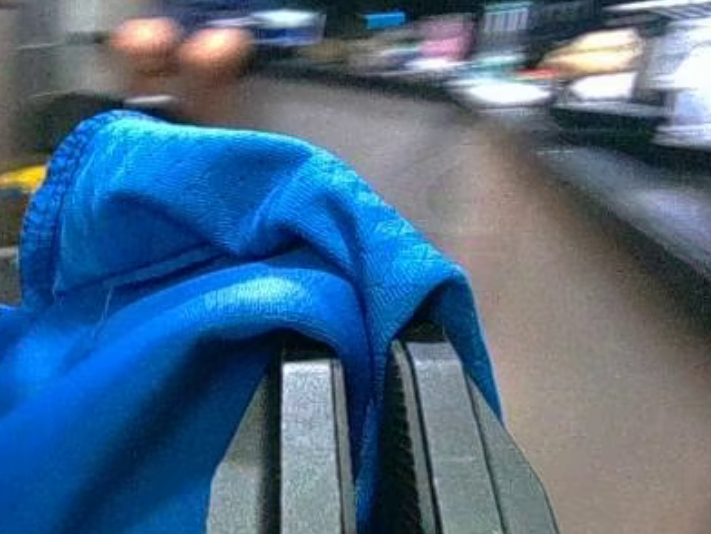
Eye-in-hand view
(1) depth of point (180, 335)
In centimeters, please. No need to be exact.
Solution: ~10 centimeters
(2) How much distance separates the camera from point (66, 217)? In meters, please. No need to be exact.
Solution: ~0.13 meters
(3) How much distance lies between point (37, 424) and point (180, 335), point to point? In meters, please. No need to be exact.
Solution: ~0.03 meters
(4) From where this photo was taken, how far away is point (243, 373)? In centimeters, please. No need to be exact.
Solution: ~10 centimeters
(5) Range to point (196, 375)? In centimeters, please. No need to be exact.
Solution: ~10 centimeters
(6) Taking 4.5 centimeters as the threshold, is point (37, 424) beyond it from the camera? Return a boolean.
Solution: True
